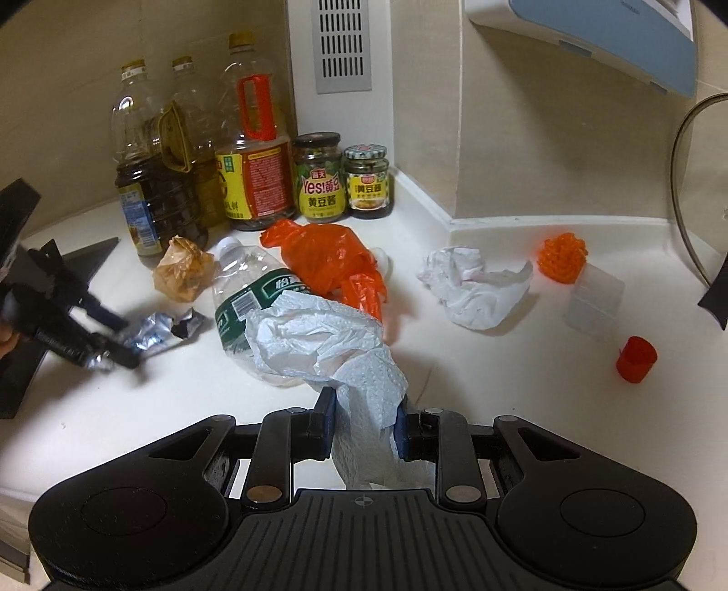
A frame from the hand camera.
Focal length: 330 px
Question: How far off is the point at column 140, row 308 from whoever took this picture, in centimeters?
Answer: 34.0 centimeters

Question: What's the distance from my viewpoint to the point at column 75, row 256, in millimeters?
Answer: 471 millimeters

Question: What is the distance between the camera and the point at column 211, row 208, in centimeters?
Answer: 44.9 centimeters

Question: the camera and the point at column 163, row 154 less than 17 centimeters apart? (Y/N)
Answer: N

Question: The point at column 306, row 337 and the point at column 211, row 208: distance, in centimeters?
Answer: 39.4 centimeters

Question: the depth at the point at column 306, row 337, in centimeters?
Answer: 14.7 centimeters

